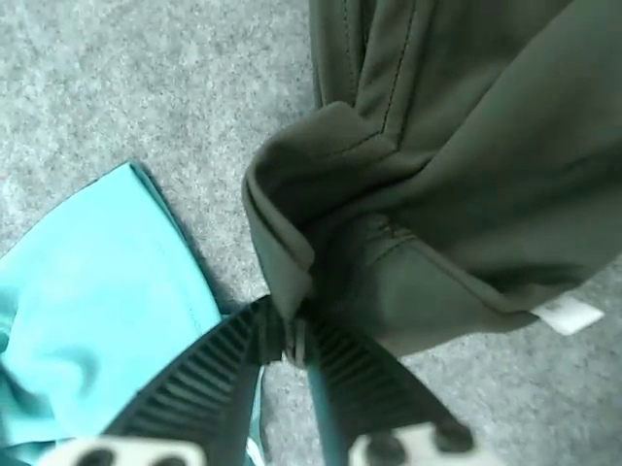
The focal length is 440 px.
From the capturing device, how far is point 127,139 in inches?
6.77

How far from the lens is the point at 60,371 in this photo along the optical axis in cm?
17.5

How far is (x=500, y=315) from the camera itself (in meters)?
0.150

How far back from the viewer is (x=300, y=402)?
0.191 metres

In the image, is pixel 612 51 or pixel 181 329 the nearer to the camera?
pixel 612 51

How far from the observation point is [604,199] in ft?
0.485

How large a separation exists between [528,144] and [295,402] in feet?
0.451

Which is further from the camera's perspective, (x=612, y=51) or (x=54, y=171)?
(x=54, y=171)

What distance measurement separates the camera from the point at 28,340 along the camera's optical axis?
0.597ft

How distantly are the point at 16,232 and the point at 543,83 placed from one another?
211 mm

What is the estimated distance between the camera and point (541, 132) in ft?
0.479

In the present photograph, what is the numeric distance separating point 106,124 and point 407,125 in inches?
4.52

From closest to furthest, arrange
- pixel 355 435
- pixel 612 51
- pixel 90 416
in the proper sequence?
pixel 355 435 < pixel 612 51 < pixel 90 416

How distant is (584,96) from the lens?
143mm

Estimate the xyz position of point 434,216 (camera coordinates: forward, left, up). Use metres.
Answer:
(0.156, -0.045, 0.006)

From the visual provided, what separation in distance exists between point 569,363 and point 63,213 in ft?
0.694

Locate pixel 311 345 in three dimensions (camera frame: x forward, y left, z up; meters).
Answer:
(0.114, -0.001, -0.029)
